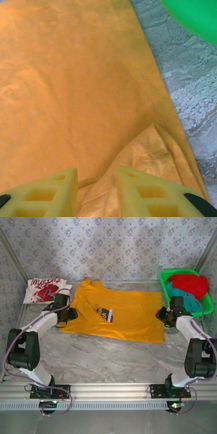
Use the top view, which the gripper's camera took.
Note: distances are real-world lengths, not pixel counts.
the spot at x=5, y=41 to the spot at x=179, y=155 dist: 27.9 centimeters
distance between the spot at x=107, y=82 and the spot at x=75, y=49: 5.9 centimeters
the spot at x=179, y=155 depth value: 16.2 centimeters
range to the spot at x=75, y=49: 21.0 centimeters
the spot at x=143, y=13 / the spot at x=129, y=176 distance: 16.6 centimeters
